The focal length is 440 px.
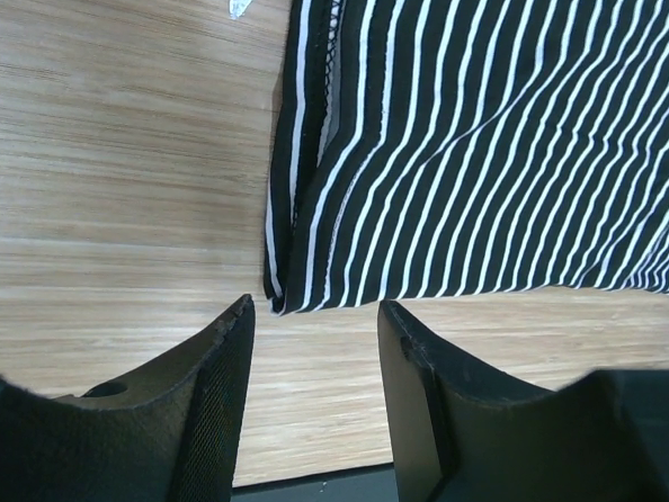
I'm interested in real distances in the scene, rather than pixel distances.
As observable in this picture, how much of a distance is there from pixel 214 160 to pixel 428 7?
0.085 metres

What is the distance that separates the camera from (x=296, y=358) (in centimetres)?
19.7

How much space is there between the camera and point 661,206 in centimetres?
23.1

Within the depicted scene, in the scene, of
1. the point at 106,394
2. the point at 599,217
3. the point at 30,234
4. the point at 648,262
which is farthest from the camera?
the point at 648,262

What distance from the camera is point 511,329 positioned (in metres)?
0.243

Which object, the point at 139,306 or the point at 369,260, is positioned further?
the point at 369,260

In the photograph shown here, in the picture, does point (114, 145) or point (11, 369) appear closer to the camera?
point (114, 145)

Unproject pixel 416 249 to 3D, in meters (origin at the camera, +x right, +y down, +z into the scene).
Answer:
(0.035, -0.001, 0.188)

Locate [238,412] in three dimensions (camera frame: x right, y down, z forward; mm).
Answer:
(-26, 43, 117)

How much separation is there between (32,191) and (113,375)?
0.077 metres

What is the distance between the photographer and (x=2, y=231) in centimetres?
13.0

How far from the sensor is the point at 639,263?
24.6 centimetres

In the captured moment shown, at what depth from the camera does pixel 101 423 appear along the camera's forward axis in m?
0.044

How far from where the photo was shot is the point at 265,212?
157mm

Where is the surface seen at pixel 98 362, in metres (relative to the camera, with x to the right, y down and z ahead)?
(-0.088, 0.042, 0.163)

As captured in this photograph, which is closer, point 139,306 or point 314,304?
point 139,306

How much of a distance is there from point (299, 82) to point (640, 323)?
27.8cm

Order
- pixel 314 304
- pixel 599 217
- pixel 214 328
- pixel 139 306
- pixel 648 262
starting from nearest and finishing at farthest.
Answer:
pixel 214 328 < pixel 139 306 < pixel 314 304 < pixel 599 217 < pixel 648 262

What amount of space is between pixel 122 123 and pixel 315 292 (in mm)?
93

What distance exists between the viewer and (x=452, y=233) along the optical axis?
19.1 cm

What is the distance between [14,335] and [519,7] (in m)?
0.207

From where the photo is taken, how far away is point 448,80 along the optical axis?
0.156m

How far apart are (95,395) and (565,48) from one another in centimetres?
18.7
